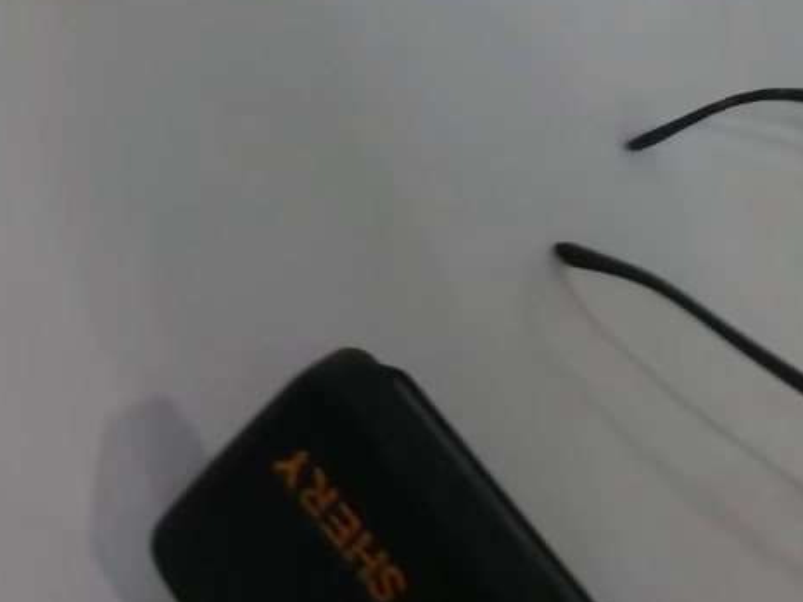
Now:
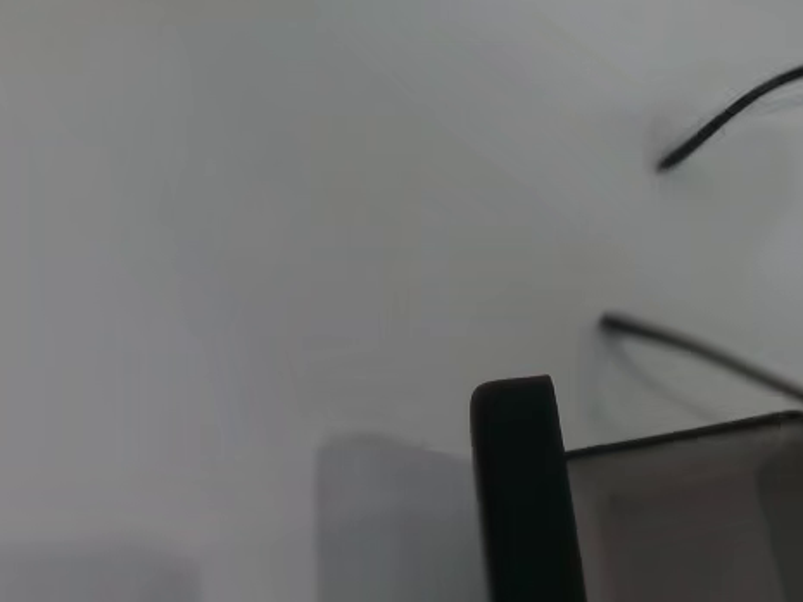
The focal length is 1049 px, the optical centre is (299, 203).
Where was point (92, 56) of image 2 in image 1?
out of view
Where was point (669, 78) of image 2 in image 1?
[652, 80]
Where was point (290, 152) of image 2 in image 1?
[302, 18]
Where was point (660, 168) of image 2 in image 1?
[629, 148]
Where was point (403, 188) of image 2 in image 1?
[398, 85]
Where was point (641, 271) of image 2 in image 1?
[594, 226]
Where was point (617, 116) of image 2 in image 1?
[601, 94]
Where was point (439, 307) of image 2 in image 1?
[407, 195]
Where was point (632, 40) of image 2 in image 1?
[628, 39]
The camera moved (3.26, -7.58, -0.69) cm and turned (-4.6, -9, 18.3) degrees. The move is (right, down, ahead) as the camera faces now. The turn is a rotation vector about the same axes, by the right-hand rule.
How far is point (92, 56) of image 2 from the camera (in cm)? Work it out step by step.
Match in image 1: out of view, so can't triangulate
Estimated depth: about 36.0 cm
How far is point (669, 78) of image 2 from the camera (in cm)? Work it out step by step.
Match in image 1: (652, 80)
Lens distortion: small
Without the rotation = (652, 80) rotated by (4.6, 9, -18.3) degrees = (776, -158)
Parallax in y = -158 - 78 = -236 px
Pixels from centre = -158 - 203 = -361 px
Depth = (focal length * move down - pixels from centre * move ahead) / parallax = (1049 * (-7.58) - (-361) * (-0.69)) / (-236) = (-7951.42 - 249.09) / (-236) = -8200.51 / (-236) = 34.7 cm
